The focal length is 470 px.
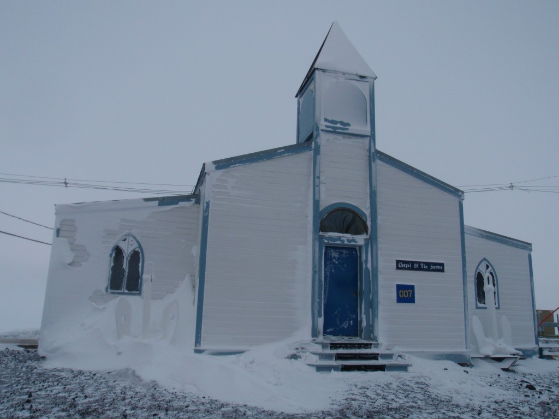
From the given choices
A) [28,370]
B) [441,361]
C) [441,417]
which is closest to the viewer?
[441,417]

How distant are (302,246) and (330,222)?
3.50 feet

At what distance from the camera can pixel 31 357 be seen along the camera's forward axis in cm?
1120

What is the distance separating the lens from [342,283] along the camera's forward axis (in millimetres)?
11898

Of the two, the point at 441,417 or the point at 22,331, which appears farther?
the point at 22,331

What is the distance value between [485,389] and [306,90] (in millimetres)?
9074

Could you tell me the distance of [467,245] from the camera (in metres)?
14.6

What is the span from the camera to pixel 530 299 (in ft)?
49.5

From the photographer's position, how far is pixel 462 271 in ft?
42.0

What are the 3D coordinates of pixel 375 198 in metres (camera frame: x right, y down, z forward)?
(2.51, -0.29, 12.33)

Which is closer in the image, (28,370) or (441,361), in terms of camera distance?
(28,370)

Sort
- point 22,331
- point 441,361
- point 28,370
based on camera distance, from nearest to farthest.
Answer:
point 28,370 < point 441,361 < point 22,331

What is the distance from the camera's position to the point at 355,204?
40.0ft

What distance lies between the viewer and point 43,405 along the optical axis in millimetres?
6652

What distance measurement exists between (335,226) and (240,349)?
3.87 metres

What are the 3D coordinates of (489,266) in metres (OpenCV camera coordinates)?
(6.58, 1.79, 14.76)

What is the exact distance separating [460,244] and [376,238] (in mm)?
2635

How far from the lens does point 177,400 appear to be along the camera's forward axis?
23.8ft

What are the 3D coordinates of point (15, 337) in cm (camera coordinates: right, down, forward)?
(-935, 453, 1664)

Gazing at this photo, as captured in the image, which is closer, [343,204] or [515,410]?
[515,410]

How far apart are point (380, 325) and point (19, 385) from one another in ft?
25.8

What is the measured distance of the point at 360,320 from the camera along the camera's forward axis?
38.5ft

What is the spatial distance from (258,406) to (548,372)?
8.70m
